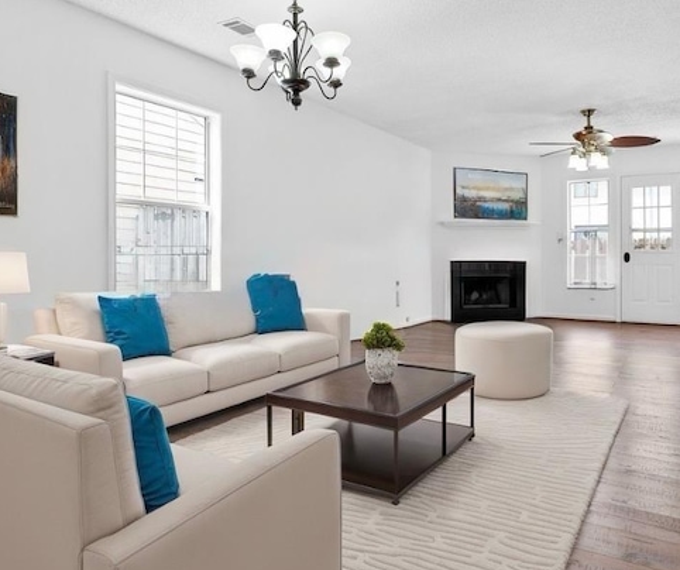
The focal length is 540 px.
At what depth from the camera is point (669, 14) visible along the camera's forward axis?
3.52 metres

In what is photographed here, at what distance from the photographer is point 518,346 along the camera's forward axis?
12.6ft

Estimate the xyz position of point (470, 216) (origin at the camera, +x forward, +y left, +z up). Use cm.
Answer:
(857, -213, 112)

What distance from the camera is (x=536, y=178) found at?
8.85 m

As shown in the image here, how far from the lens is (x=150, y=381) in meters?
3.09

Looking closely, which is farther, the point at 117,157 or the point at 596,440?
the point at 117,157

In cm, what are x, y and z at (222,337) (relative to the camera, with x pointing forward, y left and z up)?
(417, 89, -40)

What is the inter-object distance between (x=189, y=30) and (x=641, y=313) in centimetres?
745

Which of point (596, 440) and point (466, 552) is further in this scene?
point (596, 440)

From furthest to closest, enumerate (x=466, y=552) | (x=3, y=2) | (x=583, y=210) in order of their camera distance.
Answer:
(x=583, y=210) > (x=3, y=2) > (x=466, y=552)

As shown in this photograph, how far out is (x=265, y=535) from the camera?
1294 mm

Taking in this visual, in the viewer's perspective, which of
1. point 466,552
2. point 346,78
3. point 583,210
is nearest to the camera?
point 466,552

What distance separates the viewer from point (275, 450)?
1405 mm

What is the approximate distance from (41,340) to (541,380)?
3298 millimetres

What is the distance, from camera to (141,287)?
445 centimetres

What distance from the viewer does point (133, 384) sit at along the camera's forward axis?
303 centimetres

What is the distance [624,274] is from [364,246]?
440cm

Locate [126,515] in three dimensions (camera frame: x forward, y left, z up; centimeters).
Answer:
(113, 43, -46)

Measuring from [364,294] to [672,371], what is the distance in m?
3.49

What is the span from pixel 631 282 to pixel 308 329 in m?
6.00

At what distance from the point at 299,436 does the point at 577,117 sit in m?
6.13

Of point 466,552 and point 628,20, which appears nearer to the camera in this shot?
point 466,552

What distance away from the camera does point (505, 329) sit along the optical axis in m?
4.14
